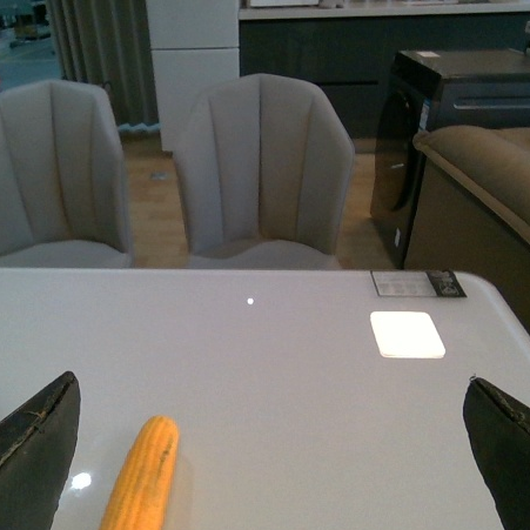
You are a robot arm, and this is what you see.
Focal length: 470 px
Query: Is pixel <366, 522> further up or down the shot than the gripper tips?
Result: Pixel <366, 522> is further down in the shot.
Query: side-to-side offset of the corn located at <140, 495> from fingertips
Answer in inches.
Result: I'd say 3.3 in to the left.
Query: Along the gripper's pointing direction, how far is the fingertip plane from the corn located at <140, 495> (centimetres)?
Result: 16.8 cm or so.
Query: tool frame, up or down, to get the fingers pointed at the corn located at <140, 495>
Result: It's down.
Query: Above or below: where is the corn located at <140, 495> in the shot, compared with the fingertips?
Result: The corn located at <140, 495> appears below the fingertips in the shot.
